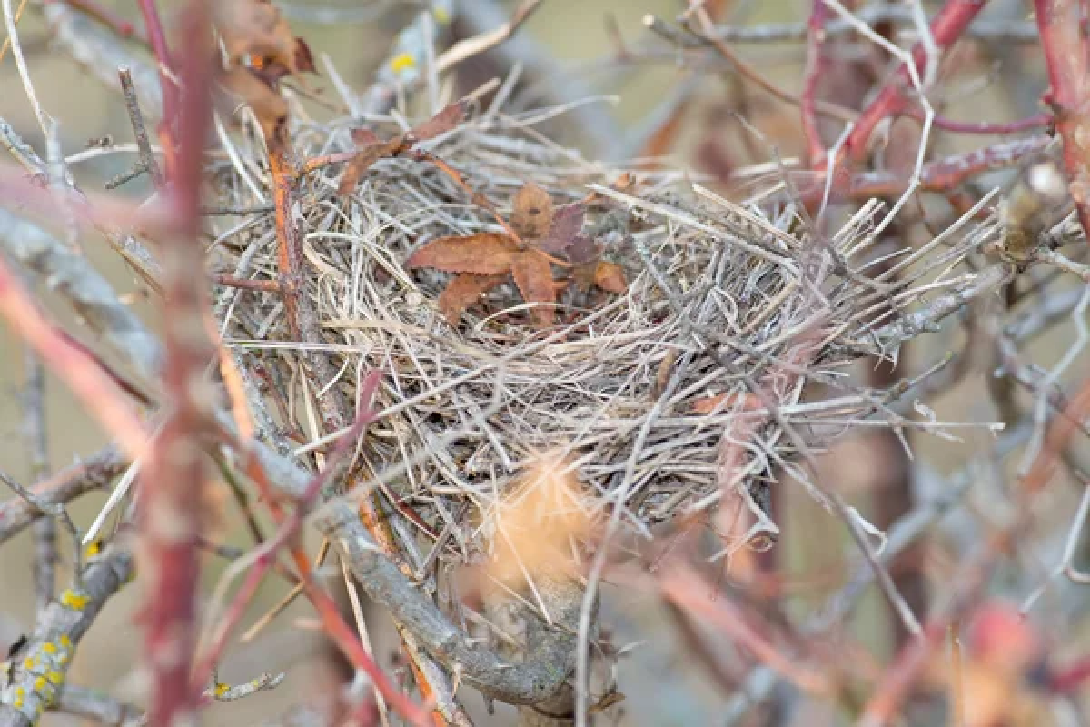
Tell me how far into the scene the reddish stem at (x=941, y=171) sits, measured from the camera. 33 centimeters
Please report the distance between the lens and the twig at (x=447, y=633). 25 centimeters
How far apart are the reddish stem at (x=941, y=171) and the twig at (x=447, y=633) in real space, point to point? 15 centimeters
Find the distance between the brown dry leaf at (x=540, y=522) and the camera. 27 centimeters
I want to know how far the dead leaf at (x=516, y=258) is from the camera. 32 centimeters
If you stretched a string from the dead leaf at (x=516, y=258) straight to the brown dry leaf at (x=540, y=522), how long would it be? 7 centimeters
